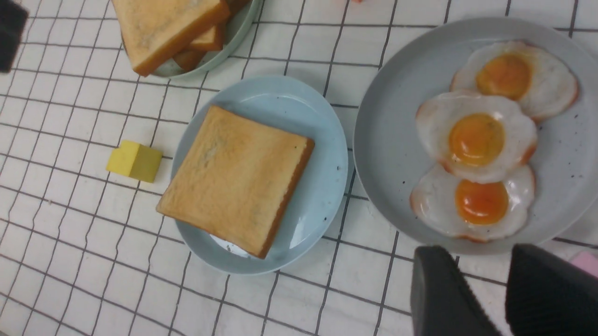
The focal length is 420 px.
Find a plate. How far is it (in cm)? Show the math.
Pixel: (393, 162)
Edges: (475, 18), (475, 254)
Span in pixels = 254 - 18 = 236 px
Physical span: about 18.9 cm
Depth = focal length * physical span / span in pixels = 420 * 18.9 / 236 = 33.6 cm
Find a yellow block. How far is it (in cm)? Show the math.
Pixel: (133, 161)
Edges: (129, 176), (140, 144)
Span in pixels = sqrt((140 - 129)^2 + (176 - 144)^2) = 34 px
Physical span: about 3.5 cm
Depth = focal length * physical span / span in pixels = 420 * 3.5 / 34 = 43.2 cm
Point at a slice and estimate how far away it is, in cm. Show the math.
Pixel: (231, 188)
Edges: (210, 233), (260, 124)
Span in pixels = sqrt((260 - 210)^2 + (233 - 124)^2) = 120 px
Physical span: about 11.2 cm
Depth = focal length * physical span / span in pixels = 420 * 11.2 / 120 = 39.2 cm
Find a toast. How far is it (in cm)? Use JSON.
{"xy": [160, 27], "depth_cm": 43.6}
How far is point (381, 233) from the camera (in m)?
0.356
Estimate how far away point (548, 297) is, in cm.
9.6
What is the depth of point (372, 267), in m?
0.352
